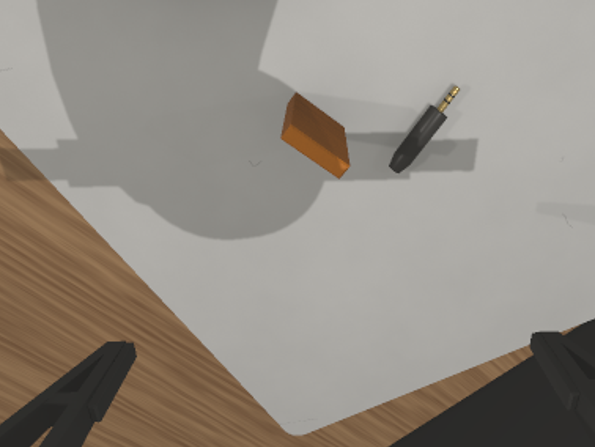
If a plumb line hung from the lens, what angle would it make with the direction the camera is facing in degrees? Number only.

29

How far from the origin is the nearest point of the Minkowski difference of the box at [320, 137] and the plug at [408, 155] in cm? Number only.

2.8

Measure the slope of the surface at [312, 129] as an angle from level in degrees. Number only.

89

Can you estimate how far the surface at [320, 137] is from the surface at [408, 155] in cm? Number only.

5.8

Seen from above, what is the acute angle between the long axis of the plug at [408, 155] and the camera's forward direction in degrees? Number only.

28

